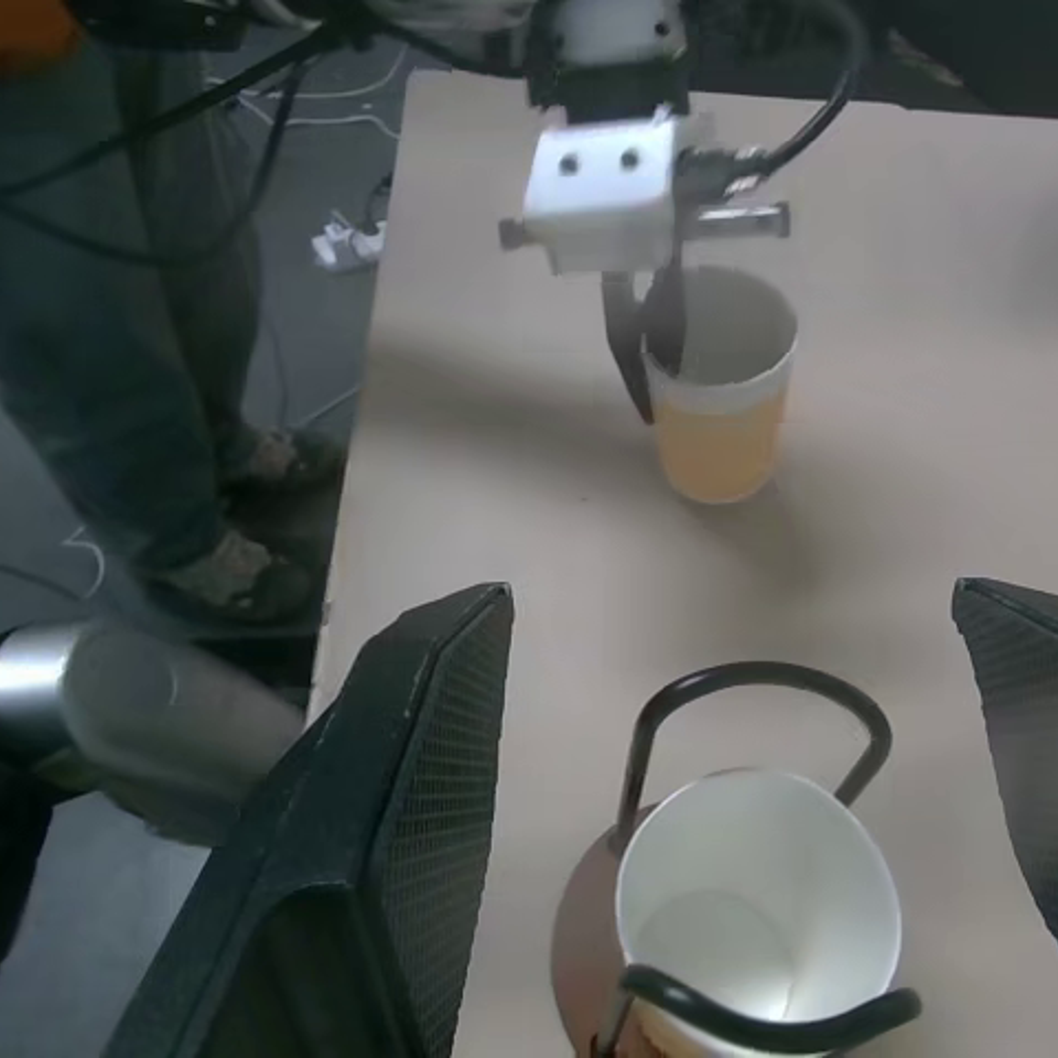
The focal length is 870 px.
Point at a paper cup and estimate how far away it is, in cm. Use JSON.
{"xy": [754, 893], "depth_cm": 28.2}
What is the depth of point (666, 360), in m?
0.355
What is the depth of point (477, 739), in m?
0.086
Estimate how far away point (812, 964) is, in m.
0.267
